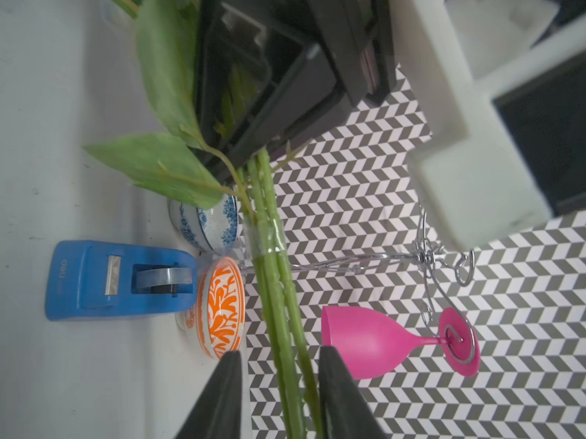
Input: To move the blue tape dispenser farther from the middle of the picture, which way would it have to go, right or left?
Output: Left.
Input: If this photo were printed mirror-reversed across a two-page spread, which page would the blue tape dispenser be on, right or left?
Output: Right.
